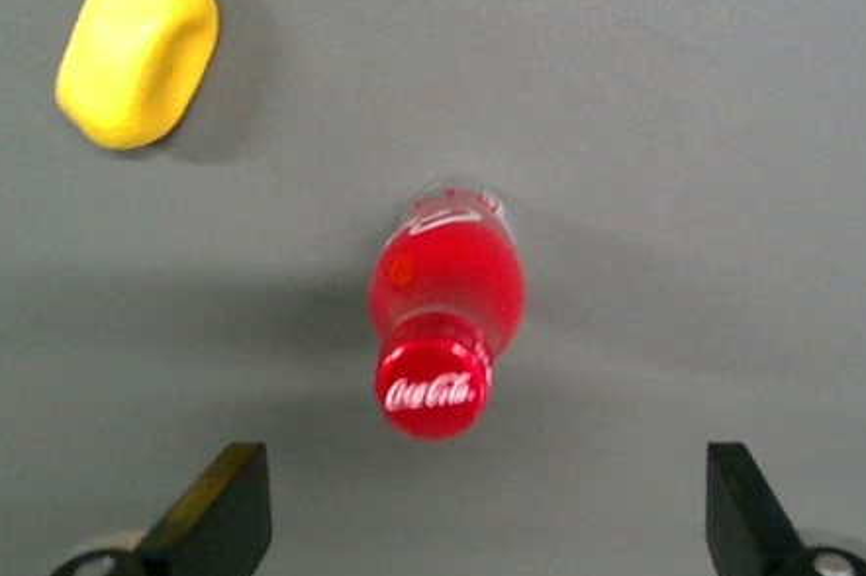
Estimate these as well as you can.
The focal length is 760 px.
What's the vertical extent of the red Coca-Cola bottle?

0.182 m.

